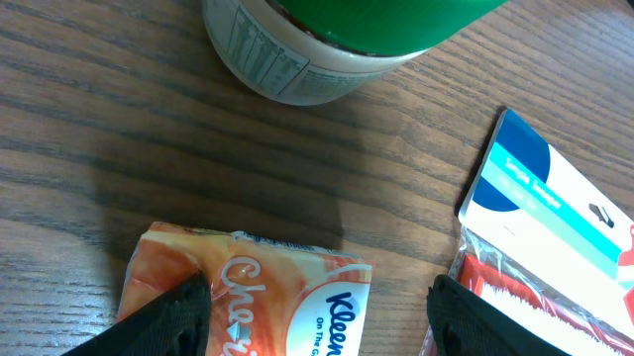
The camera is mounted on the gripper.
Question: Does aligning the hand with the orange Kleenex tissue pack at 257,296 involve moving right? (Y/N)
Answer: N

